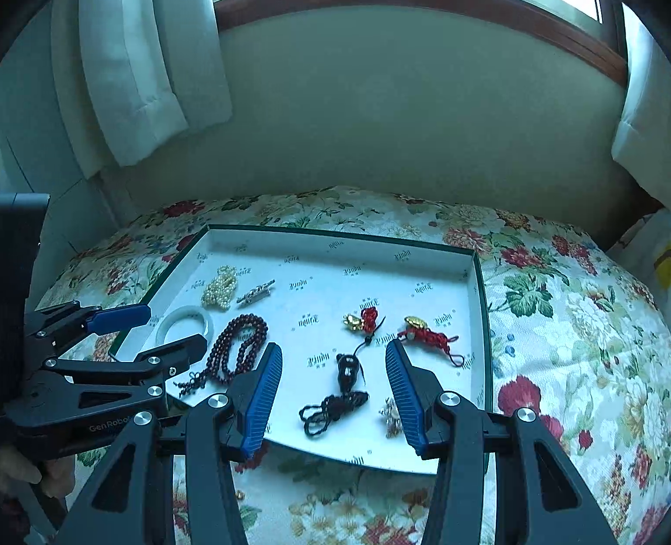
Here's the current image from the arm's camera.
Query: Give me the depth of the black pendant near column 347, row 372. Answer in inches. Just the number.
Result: 7.6
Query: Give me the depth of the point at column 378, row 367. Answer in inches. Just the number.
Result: 8.2
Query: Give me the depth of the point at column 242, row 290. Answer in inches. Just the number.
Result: 11.2
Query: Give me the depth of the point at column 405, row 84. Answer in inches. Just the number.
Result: 14.2
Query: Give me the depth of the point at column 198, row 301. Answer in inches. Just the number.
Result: 10.9
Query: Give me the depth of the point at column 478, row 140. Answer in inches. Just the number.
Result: 15.7
